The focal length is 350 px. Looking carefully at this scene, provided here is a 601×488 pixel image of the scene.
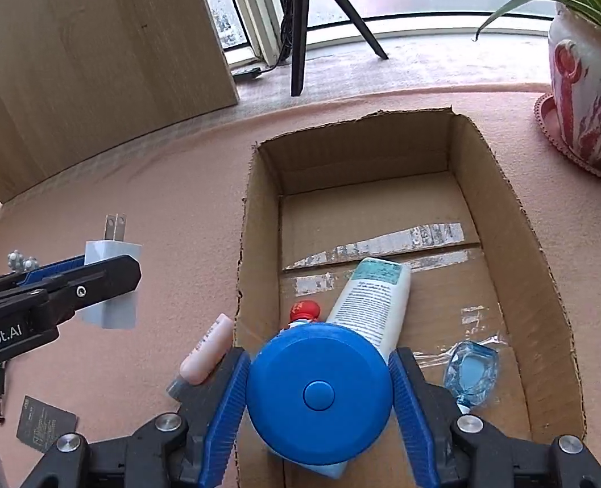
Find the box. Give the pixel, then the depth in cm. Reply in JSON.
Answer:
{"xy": [258, 212], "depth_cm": 24.9}

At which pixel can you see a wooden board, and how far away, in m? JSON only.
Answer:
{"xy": [77, 42], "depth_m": 0.351}

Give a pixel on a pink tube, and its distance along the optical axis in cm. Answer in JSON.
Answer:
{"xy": [206, 349], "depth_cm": 22.9}

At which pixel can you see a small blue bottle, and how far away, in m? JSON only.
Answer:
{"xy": [472, 371], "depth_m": 0.175}

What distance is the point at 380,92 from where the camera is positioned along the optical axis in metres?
0.375

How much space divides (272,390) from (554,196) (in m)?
0.288

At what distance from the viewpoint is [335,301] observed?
0.241 meters

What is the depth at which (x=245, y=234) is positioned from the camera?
0.725ft

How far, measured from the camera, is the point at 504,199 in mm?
196

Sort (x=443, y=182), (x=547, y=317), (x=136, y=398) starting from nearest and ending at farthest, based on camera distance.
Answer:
(x=547, y=317) → (x=136, y=398) → (x=443, y=182)

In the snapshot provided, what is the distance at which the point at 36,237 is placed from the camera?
1.338 feet

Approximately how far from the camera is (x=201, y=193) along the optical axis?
0.349 meters

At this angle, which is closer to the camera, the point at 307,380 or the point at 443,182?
the point at 307,380

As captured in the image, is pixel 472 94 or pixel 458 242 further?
pixel 472 94

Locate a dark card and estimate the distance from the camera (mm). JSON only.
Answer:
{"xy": [45, 428], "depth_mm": 236}

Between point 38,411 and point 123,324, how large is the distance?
0.741 feet

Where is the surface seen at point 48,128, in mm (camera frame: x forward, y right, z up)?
(437, -409, 192)

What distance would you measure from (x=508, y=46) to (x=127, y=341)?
0.634 meters

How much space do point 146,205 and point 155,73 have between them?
0.191 metres

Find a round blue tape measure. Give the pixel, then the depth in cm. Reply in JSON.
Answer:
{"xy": [319, 397], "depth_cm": 10.4}

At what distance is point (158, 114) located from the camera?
445 millimetres

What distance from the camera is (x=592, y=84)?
184 millimetres

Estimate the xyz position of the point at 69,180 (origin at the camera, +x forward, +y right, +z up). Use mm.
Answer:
(466, -370, 107)
